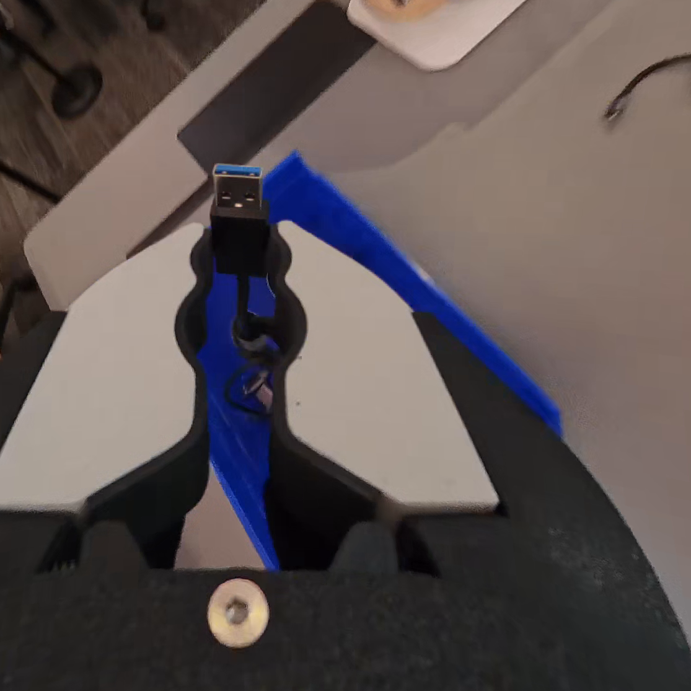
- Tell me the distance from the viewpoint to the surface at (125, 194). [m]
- Roughly 0.590 m from the viewpoint.
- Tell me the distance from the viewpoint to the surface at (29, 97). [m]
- Roughly 1.754 m from the viewpoint.
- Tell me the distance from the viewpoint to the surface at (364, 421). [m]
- Roughly 0.077 m from the viewpoint.
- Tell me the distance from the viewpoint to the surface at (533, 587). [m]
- Roughly 0.065 m from the viewpoint.
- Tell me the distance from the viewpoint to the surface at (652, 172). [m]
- Roughly 0.452 m from the viewpoint.
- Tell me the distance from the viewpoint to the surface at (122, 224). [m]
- Roughly 0.583 m from the viewpoint.
